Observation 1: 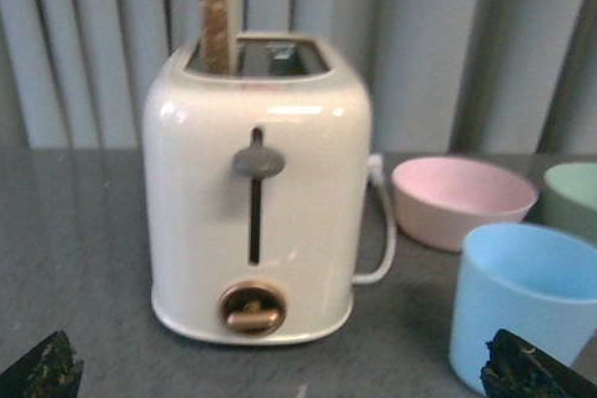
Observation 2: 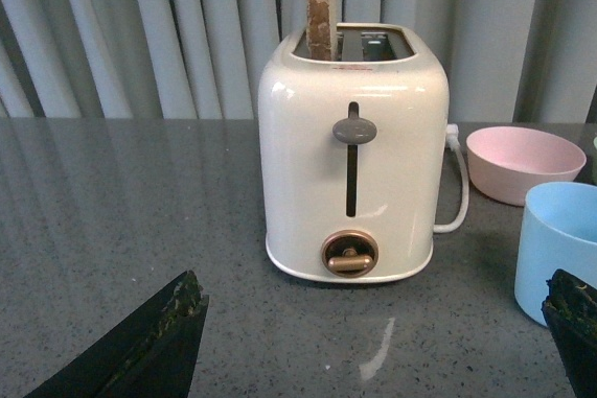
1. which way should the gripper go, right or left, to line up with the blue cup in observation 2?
right
